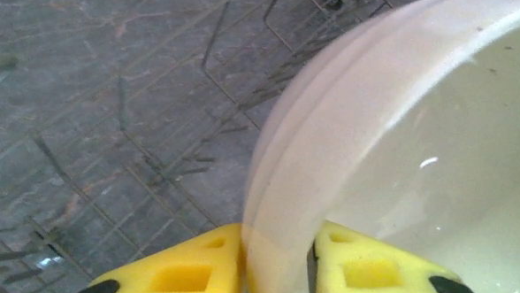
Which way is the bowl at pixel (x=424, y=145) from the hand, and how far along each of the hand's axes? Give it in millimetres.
right: 48 mm / up: 10 mm / forward: 32 mm
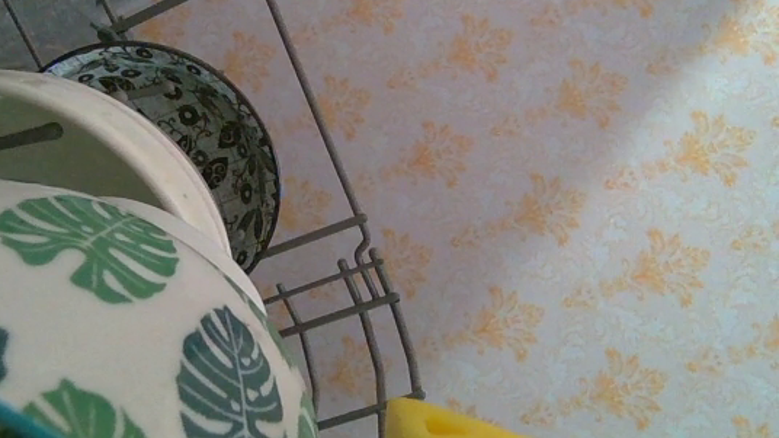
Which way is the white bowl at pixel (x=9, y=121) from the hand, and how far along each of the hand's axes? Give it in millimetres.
left: 75 mm / up: 33 mm / forward: 63 mm
